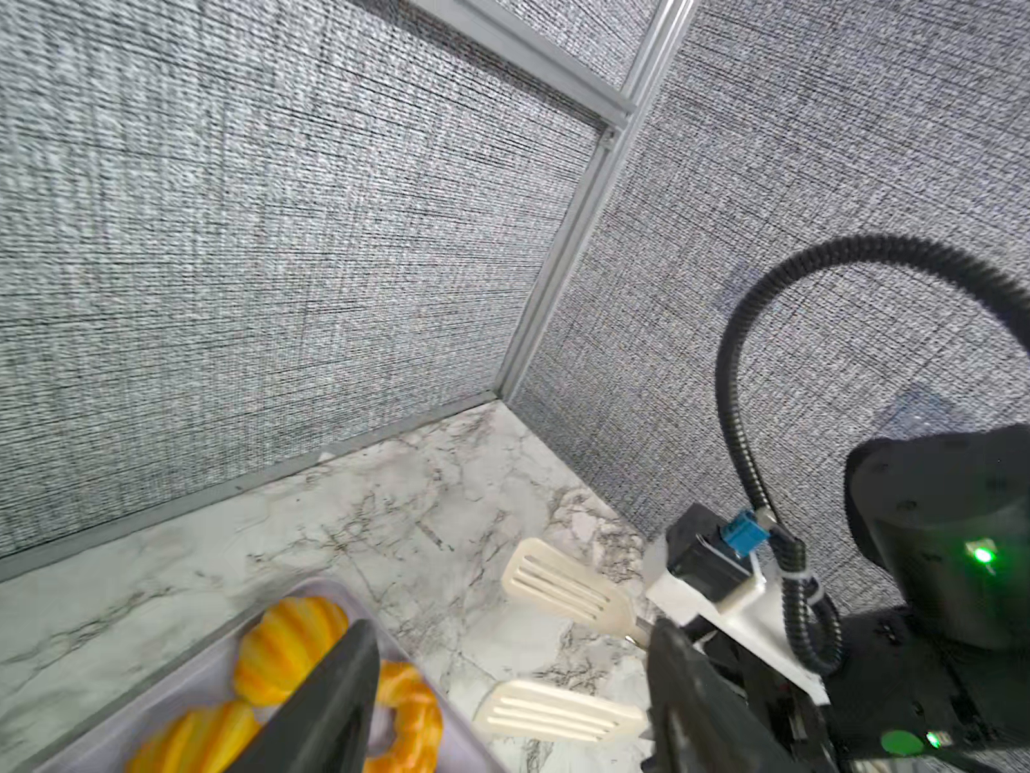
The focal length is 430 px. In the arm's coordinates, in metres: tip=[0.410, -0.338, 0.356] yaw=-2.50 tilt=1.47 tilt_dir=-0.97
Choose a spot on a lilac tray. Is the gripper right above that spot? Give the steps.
Lilac tray: at (98, 750)
Where the gripper would land: below the image
Error right in the image ≈ -0.158 m
Error up in the image ≈ 0.067 m
Image right, in the arm's axes = (cos(yaw), sin(yaw)) = (cos(-2.50), sin(-2.50)) = (-0.801, -0.598)
Image up, in the arm's axes = (-sin(yaw), cos(yaw)) = (0.598, -0.801)
Move = error right * image right + error up * image up = -0.158 * (-0.801, -0.598) + 0.067 * (0.598, -0.801) = (0.167, 0.041) m
Target = tip + move = (0.410, -0.338) + (0.167, 0.041) = (0.577, -0.297) m
Length of the move = sqrt(0.167^2 + 0.041^2) = 0.172 m
Lined up (within 0.02 m)? 0.172 >= 0.02, so no
